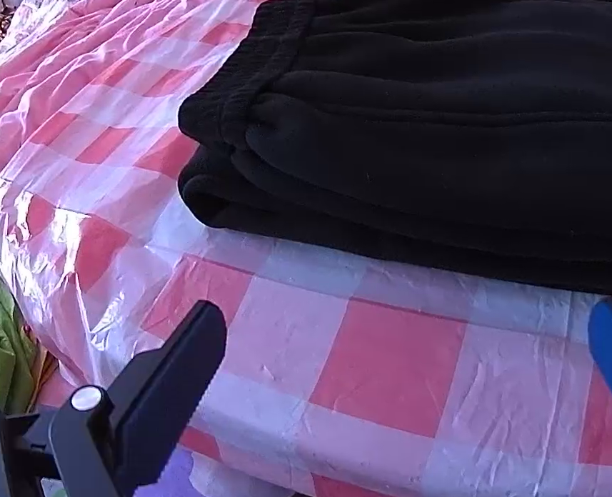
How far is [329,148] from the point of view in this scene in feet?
0.688

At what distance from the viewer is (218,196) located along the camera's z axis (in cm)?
27.4

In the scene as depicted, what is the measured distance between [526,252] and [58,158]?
1.437 feet

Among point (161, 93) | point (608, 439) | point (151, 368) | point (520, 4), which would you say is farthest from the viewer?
point (161, 93)

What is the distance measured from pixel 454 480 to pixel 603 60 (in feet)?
0.770

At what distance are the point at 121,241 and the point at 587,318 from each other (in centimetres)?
29.9

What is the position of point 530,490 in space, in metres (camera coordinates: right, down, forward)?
(0.083, 0.104, 0.143)

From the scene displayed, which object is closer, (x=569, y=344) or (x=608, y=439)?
(x=608, y=439)

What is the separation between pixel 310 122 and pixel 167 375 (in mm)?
159

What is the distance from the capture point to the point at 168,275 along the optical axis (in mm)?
272

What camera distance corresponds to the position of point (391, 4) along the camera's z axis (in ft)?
0.943

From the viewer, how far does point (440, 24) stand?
0.889 ft

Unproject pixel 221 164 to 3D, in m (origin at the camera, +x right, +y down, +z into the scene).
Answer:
(-0.052, -0.049, 0.262)

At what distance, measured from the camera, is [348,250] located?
238 millimetres

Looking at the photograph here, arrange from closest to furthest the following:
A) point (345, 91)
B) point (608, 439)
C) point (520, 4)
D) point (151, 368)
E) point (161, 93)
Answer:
point (151, 368) < point (608, 439) < point (345, 91) < point (520, 4) < point (161, 93)

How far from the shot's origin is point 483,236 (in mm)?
186

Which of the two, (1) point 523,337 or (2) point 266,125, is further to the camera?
(2) point 266,125

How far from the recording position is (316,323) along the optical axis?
8.55 inches

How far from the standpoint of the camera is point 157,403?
0.275ft

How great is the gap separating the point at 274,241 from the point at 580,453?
197 mm

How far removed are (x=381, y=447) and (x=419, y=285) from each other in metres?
0.084

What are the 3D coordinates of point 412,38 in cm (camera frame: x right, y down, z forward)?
(6.8, -14.2, 26.7)

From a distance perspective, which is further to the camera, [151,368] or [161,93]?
[161,93]
